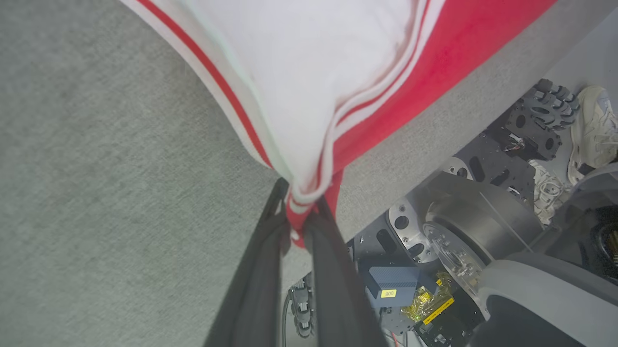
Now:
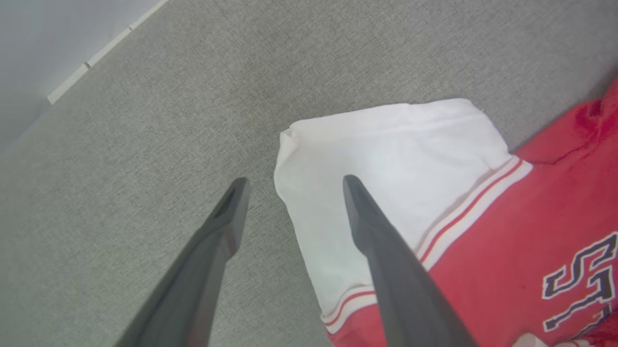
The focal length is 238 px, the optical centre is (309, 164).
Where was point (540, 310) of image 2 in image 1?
out of view
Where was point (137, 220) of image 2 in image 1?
out of view
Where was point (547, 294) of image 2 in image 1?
out of view
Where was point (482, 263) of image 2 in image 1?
out of view
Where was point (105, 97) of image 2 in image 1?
out of view
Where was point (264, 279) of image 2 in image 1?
out of view
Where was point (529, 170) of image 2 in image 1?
out of view
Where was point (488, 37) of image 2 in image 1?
out of view
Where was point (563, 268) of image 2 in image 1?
out of view
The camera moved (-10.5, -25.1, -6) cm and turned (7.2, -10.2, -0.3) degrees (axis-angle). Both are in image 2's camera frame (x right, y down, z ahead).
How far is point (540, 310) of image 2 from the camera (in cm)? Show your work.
In image 1: out of view, so can't triangulate
Depth ≈ 17.1 cm
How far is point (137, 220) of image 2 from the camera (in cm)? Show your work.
In image 1: out of view, so can't triangulate
Depth ≈ 17.1 cm
